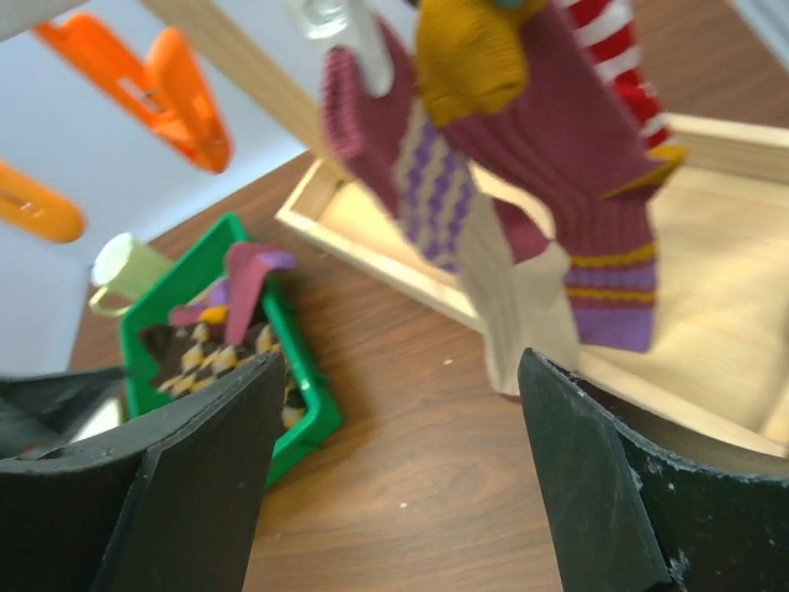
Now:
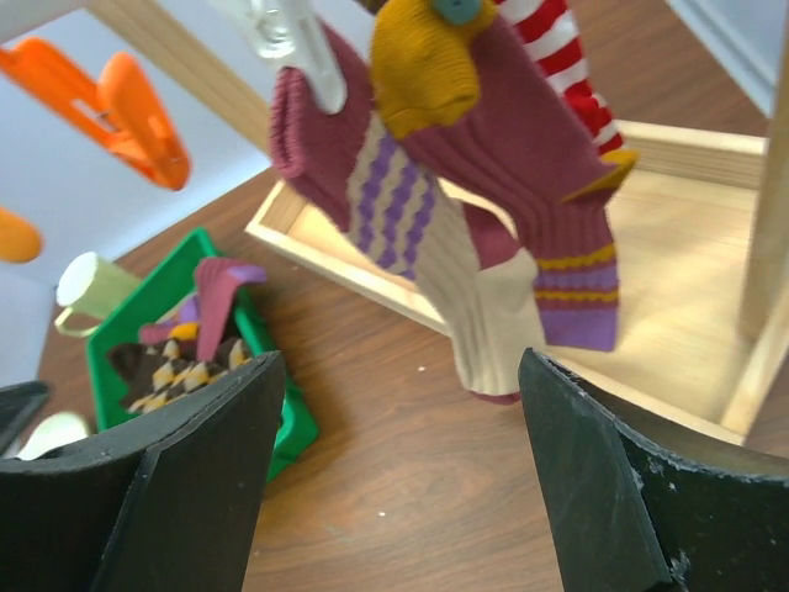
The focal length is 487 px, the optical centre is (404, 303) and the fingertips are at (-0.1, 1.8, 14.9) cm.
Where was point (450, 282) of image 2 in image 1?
[487, 275]
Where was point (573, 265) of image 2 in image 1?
[611, 264]
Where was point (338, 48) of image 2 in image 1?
[385, 30]
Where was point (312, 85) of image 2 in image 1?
[360, 67]
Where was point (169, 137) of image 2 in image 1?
[213, 118]
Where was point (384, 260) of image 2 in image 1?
[429, 251]
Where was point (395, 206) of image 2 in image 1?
[437, 196]
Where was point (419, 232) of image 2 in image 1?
[459, 223]
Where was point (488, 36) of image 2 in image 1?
[539, 21]
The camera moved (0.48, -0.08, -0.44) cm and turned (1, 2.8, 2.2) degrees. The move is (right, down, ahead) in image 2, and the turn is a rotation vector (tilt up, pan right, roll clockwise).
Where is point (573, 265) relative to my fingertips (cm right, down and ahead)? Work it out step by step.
In image 1: (611, 264)
Lens distortion: small
Corrected for the turn = (611, 264) rotated by (-1, -2.8, -2.2) degrees = (582, 266)
Disparity in x = 582 − 573 = 9 px, too small to triangulate
Depth by eye ≈ 34.2 cm
Right of the camera = (x − centre x) × depth ÷ focal length = (573 − 404) × 34.2 ÷ 487 = 11.9 cm
Down from the camera = (y − centre y) × depth ÷ focal length = (265 − 303) × 34.2 ÷ 487 = -2.7 cm
From the fingertips = (right, down, depth) − fingertips = (11.9, -2.7, 34.2) − (-0.1, 1.8, 14.9) = (12.0, -4.5, 19.3) cm
Between the fingers? no
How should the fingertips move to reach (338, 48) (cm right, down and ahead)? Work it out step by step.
In image 1: (385, 30)
Lens distortion: small
Corrected for the turn = (385, 30) rotated by (-1, -2.8, -2.2) degrees = (351, 41)
Disparity in x = 351 − 338 = 13 px
Pixels from centre = 351 − 404 = -53 px
Depth = (focal length × move right − pixels from centre × move ahead) ÷ disparity = (487 × 0.48 − (-53) × (-0.44)) ÷ 13 = (233.76 − 23.32) ÷ 13 = 210.44 ÷ 13 = 16.2 cm
Right of the camera = (x − centre x) × depth ÷ focal length = (338 − 404) × 16.2 ÷ 487 = -2.2 cm
Down from the camera = (y − centre y) × depth ÷ focal length = (48 − 303) × 16.2 ÷ 487 = -8.5 cm
From the fingertips = (right, down, depth) − fingertips = (-2.2, -8.5, 16.2) − (-0.1, 1.8, 14.9) = (-2.1, -10.3, 1.3) cm
Between the fingers? no
